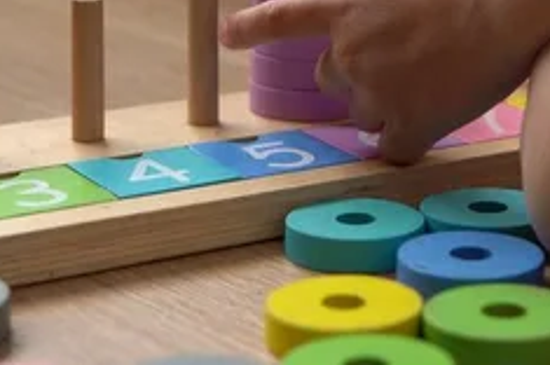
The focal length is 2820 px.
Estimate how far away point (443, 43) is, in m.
0.697
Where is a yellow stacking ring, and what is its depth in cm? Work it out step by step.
Pixel: (340, 310)
Edge pixels: (267, 317), (422, 300)
Size in pixels = sqrt((422 - 267)^2 + (317 - 300)^2) = 156 px
Real size: about 3.6 cm
Distance from the camera = focal length * real size / size in pixels = 2820 * 3.6 / 156 = 65.1 cm
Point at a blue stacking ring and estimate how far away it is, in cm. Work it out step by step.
Pixel: (469, 260)
Edge pixels: (399, 263), (544, 258)
Size in pixels = sqrt((544 - 399)^2 + (263 - 258)^2) = 145 px
Real size: about 3.5 cm
Distance from the camera = focal length * real size / size in pixels = 2820 * 3.5 / 145 = 68.1 cm
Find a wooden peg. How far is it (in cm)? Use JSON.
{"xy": [202, 38], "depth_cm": 77.6}
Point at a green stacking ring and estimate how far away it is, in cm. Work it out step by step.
Pixel: (349, 235)
Edge pixels: (286, 242), (424, 228)
Size in pixels = sqrt((424 - 286)^2 + (242 - 228)^2) = 139 px
Real size: about 3.4 cm
Distance from the camera = focal length * real size / size in pixels = 2820 * 3.4 / 139 = 69.0 cm
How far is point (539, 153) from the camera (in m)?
0.682
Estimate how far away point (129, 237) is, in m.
0.704
